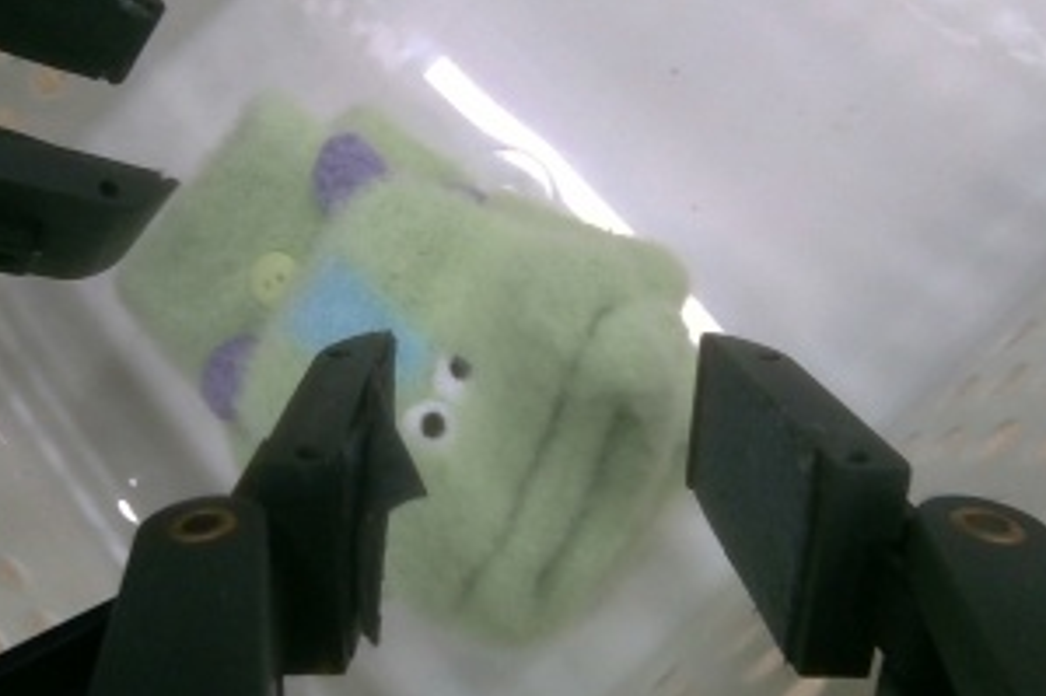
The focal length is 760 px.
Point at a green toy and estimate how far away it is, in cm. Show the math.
Location: (334, 239)
Opposite edges: (200, 179), (653, 514)
Size in pixels = √((653 - 200)² + (514 - 179)²) = 563 px
True size ≈ 11.0 cm
Distance from the camera = focal length · true size / size in pixels = 760 · 11.0 / 563 = 14.8 cm
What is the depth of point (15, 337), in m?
0.20
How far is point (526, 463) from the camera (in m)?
0.13
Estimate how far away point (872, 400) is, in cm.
16.4
